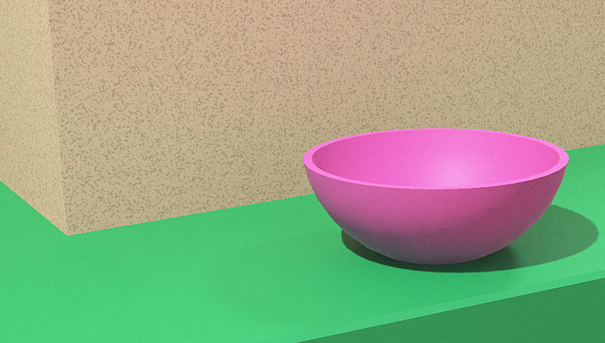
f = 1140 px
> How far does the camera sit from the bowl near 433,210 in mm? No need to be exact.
I'd say 360 mm.
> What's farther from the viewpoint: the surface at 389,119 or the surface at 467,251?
The surface at 389,119, by depth.
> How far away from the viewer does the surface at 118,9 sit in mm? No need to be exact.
Roughly 427 mm.
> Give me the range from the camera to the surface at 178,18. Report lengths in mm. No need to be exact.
I'd estimate 439 mm.
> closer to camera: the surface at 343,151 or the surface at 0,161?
The surface at 343,151, by the look of it.
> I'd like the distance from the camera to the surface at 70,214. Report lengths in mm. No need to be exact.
That's 434 mm.
